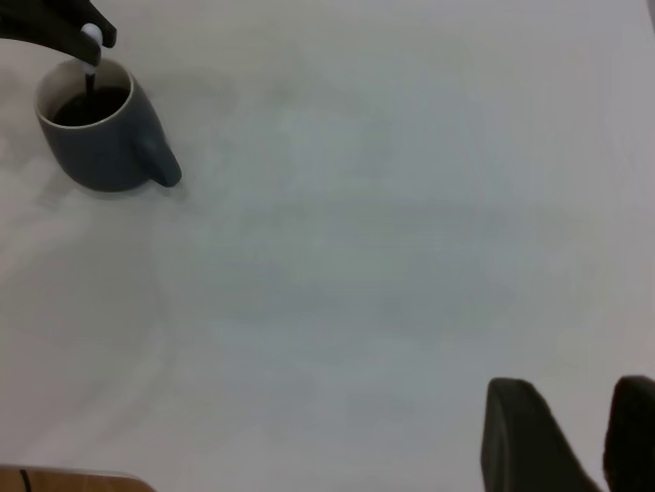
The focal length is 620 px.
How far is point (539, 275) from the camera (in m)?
0.599
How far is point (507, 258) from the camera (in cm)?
60.7
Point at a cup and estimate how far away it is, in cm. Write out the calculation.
Pixel: (117, 153)
Endpoints: (56, 155), (152, 107)
Size in the image = sqrt((152 - 56)^2 + (155 - 107)^2) = 107 px
Actual size ≈ 9.6 cm
Depth = focal length * actual size / size in the image = 620 * 9.6 / 107 = 55.6 cm
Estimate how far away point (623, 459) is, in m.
0.122
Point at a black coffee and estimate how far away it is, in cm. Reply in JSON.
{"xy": [85, 110], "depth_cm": 60.0}
